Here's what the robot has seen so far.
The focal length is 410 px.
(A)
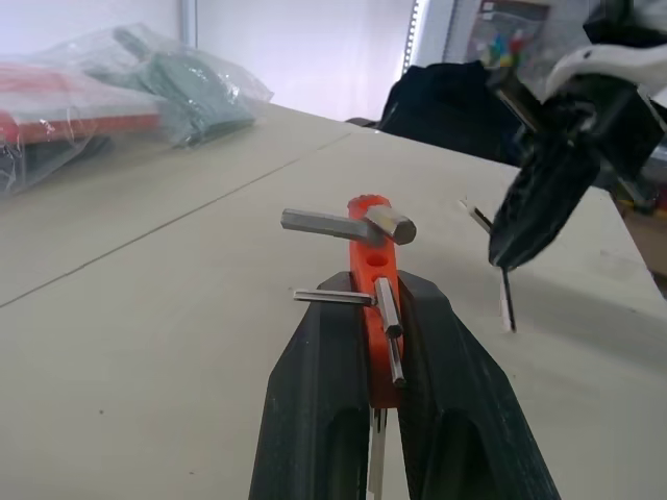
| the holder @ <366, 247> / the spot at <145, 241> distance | 24.5 cm. |
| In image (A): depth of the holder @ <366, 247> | 8.7 cm. |
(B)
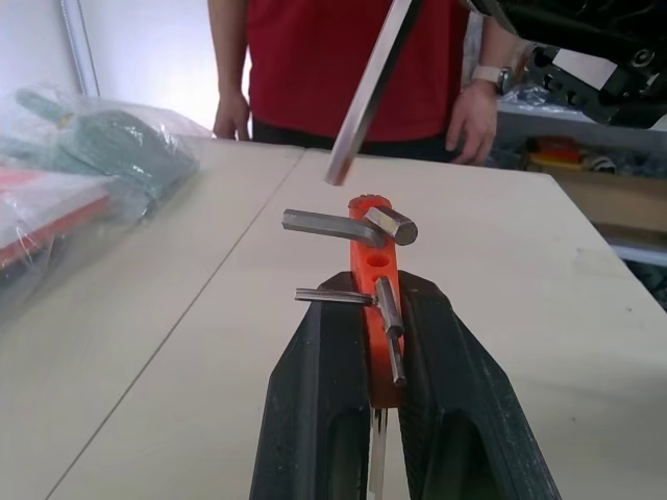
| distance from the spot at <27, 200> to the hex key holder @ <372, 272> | 31.6 cm. |
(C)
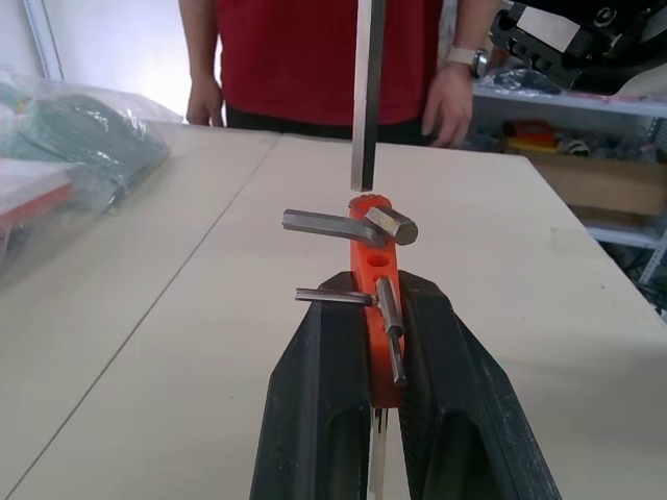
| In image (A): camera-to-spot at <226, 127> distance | 50.5 cm. |
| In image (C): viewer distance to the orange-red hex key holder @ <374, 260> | 8.4 cm. |
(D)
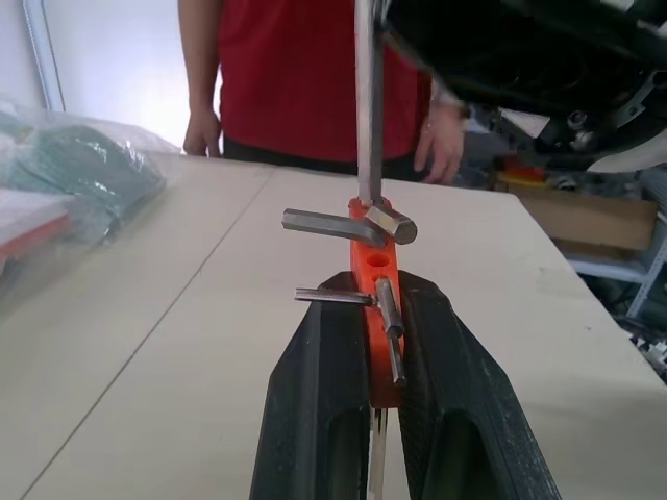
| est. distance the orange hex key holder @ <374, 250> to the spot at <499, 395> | 3.5 cm. |
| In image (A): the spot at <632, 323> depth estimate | 29.6 cm. |
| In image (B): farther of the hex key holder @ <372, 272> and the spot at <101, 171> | The spot at <101, 171>. |
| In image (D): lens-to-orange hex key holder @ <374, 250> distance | 8.4 cm. |
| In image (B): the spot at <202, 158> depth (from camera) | 58.1 cm. |
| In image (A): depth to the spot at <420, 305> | 7.5 cm. |
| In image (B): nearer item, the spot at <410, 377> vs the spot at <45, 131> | The spot at <410, 377>. |
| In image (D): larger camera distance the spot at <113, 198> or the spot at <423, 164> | The spot at <423, 164>. |
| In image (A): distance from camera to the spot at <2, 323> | 20.2 cm. |
